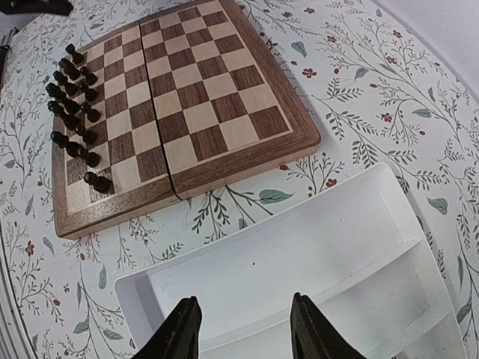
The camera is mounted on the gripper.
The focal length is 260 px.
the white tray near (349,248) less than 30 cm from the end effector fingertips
yep
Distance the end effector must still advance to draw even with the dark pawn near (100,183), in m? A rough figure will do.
0.13 m
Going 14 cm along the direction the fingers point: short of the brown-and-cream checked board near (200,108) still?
yep
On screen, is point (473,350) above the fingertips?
nope
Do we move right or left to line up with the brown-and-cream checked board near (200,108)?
left
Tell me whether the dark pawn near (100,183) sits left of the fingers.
yep
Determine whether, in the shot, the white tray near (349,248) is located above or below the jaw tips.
above
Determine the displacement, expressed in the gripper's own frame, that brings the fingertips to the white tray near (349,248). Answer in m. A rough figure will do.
right 0.10 m, down 0.06 m, forward 0.10 m
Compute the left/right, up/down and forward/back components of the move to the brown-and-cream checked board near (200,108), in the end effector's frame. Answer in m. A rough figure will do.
left 0.04 m, up 0.04 m, forward 0.19 m
